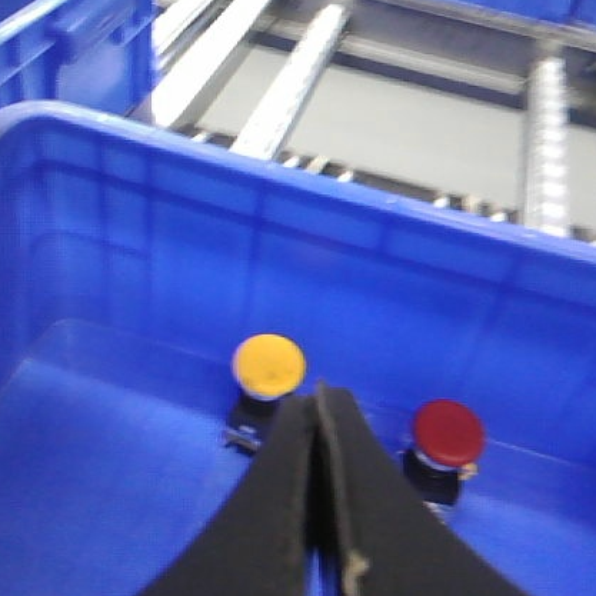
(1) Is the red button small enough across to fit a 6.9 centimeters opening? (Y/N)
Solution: Y.
